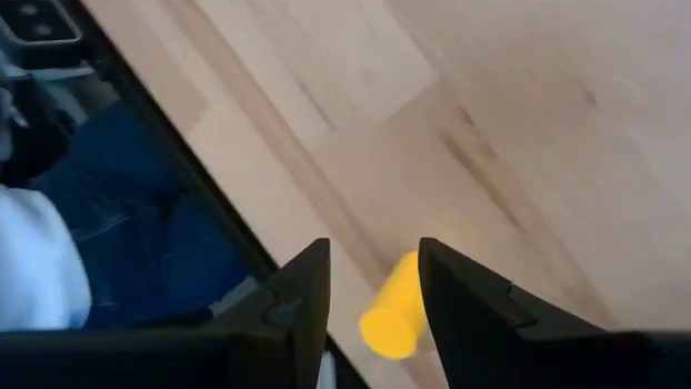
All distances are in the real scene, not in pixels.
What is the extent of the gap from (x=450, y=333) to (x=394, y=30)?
147mm

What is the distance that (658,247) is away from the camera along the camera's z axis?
6.40 inches

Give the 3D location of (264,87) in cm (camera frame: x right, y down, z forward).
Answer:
(-5.2, -6.9, 23.2)

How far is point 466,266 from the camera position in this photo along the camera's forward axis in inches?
3.32

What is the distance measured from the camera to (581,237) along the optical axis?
0.579 feet

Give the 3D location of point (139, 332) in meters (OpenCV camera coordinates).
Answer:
(-0.021, 0.014, 0.036)

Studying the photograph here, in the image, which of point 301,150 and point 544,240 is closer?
point 544,240

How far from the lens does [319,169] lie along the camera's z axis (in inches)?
9.36

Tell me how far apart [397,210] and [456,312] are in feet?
0.444

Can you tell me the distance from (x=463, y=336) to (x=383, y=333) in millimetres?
98

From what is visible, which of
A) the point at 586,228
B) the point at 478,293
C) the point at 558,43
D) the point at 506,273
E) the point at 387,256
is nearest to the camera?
the point at 478,293

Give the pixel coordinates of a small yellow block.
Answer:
[393,308]

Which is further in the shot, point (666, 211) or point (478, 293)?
point (666, 211)

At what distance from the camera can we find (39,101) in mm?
1426

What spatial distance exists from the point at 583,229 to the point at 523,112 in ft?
0.212

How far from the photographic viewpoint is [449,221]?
0.207m

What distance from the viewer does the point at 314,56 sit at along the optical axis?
0.678 feet

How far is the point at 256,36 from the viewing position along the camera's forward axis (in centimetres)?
22.0
